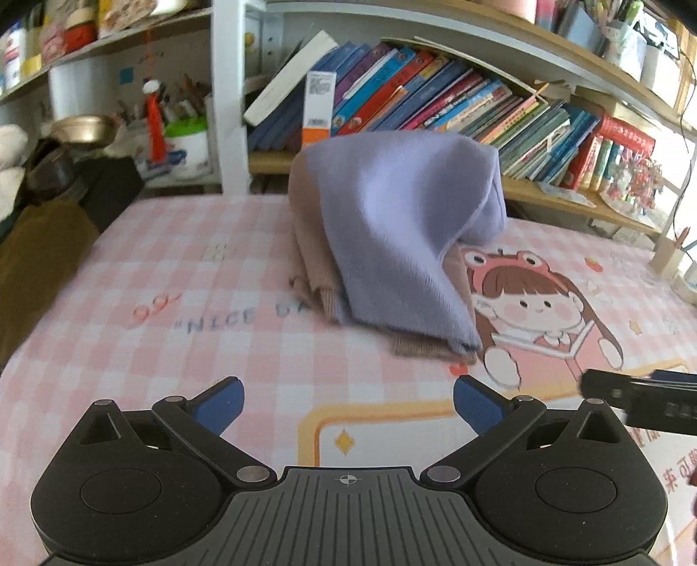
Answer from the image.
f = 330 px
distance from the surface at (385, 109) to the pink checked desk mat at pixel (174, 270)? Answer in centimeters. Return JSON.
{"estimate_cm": 39.2}
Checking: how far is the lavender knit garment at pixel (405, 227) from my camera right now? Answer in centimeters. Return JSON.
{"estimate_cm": 29.0}
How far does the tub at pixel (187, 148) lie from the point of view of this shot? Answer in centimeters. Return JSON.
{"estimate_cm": 45.4}
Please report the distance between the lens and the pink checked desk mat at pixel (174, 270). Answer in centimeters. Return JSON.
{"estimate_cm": 31.9}
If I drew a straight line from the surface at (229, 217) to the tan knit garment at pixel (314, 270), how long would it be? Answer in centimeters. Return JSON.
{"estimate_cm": 19.6}
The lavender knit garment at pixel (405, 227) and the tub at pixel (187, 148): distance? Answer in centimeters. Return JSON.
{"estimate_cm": 40.7}
